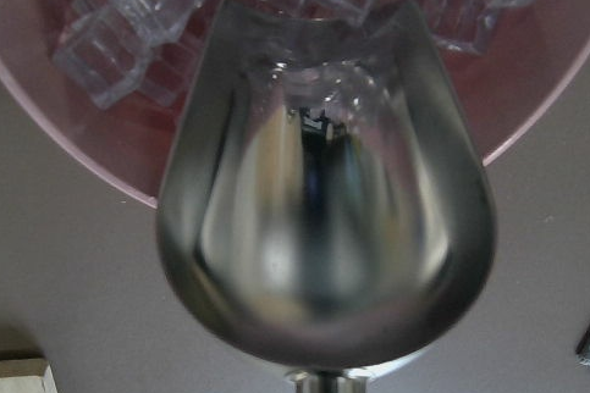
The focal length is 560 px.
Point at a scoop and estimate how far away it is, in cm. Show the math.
Pixel: (326, 215)
Opposite edges: (174, 288), (480, 288)
Apparent size = 480 - 174 = 306 px
True size ≈ 7.3 cm
Depth = focal length × true size / apparent size = 560 × 7.3 / 306 = 13.4 cm
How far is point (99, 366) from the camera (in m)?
0.348
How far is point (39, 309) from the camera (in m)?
0.318
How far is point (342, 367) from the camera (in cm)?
11.5
